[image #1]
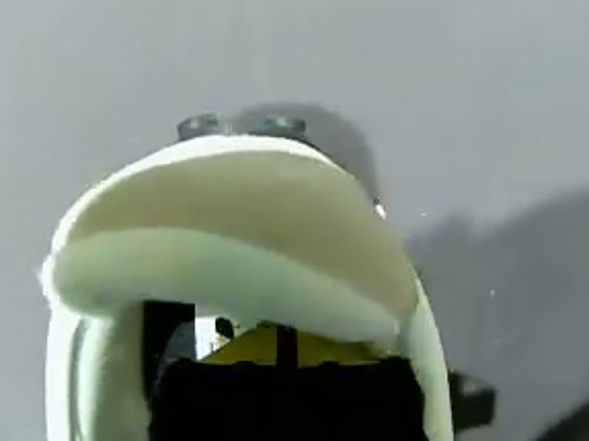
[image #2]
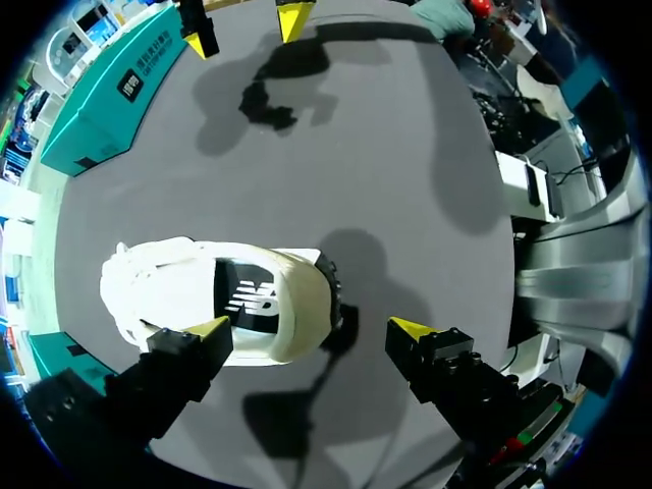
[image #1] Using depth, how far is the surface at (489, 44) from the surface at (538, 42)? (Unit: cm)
Looks like 2.8cm.

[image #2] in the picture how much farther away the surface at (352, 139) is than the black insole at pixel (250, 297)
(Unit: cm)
The surface at (352, 139) is 5.8cm farther back.

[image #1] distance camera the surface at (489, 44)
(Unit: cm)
Estimated at 16.7cm.

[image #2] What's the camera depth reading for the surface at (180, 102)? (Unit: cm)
Depth: 25.2cm.

